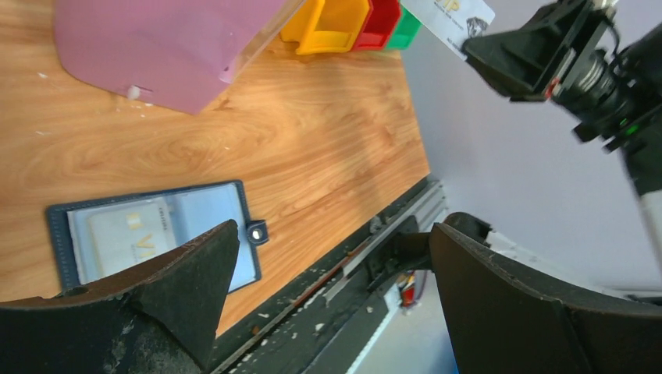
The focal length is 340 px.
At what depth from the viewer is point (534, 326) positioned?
0.07 m

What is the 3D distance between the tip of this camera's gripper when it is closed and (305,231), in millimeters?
268

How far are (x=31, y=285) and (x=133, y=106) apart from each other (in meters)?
0.14

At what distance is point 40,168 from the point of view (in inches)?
8.53

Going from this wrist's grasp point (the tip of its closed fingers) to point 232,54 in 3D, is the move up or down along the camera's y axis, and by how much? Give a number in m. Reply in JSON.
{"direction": "up", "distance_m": 0.113}

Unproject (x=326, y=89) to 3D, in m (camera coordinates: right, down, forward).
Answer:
(-0.015, -0.147, 0.491)

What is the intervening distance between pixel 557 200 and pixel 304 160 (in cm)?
58.0

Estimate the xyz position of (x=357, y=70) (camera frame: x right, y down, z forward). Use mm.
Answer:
(34, -203, 570)

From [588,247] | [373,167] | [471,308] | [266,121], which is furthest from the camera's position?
[588,247]

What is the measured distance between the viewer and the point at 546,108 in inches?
26.10

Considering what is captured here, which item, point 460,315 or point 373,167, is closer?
point 460,315

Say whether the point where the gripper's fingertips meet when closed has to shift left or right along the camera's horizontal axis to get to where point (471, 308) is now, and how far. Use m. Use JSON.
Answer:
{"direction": "right", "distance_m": 0.043}

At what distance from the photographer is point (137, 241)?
0.25m

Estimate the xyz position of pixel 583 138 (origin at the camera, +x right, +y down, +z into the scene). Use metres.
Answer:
(0.288, -0.061, 0.390)

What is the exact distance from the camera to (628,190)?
0.64 m

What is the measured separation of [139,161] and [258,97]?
155mm

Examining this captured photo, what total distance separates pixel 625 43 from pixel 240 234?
2.302 feet

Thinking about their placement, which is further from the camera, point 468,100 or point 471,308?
point 468,100

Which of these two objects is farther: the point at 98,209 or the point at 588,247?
the point at 588,247

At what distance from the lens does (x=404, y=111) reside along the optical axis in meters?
0.71

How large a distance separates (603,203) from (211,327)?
31.17 inches

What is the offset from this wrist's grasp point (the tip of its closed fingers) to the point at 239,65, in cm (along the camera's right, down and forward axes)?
(-7.2, -11.0, 10.1)

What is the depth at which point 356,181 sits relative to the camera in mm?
519

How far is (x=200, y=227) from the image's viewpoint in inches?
11.43

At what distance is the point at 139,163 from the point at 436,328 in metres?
0.63

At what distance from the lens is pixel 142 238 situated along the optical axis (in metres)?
0.25

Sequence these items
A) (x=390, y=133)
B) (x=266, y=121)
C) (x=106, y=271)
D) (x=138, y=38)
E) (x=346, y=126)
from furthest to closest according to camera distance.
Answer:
(x=390, y=133), (x=346, y=126), (x=266, y=121), (x=106, y=271), (x=138, y=38)
